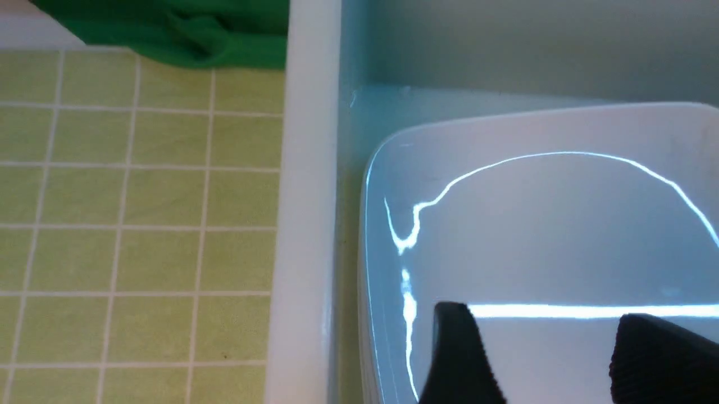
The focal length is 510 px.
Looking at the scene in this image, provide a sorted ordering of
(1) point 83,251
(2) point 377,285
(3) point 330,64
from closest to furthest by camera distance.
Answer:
1. (3) point 330,64
2. (2) point 377,285
3. (1) point 83,251

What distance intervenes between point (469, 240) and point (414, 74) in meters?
0.12

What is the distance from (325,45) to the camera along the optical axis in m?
0.18

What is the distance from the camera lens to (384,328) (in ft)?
0.81

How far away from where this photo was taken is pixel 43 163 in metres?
0.31

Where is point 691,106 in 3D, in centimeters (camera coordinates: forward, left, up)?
(29.3, -19.0, 5.8)

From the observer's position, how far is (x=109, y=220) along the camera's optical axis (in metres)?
0.31

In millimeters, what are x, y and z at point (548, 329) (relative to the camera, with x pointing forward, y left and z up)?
(271, -99, -65)

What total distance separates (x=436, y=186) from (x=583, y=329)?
11.0 centimetres

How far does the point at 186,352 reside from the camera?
0.29m

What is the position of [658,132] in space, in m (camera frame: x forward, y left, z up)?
(0.292, -0.170, 0.043)

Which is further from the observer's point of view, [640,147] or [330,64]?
[640,147]

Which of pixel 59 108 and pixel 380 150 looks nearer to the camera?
pixel 380 150

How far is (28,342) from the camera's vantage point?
0.28m

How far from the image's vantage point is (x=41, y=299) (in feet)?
0.95

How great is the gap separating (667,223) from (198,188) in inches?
10.88

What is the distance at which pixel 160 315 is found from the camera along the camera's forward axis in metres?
0.29

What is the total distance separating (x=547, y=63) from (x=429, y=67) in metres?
0.07

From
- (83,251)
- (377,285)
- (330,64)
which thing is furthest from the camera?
(83,251)

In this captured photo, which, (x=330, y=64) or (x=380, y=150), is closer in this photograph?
(x=330, y=64)

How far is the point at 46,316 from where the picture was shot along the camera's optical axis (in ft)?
0.94

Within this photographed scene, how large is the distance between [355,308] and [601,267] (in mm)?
139

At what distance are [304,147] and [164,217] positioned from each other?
0.570ft
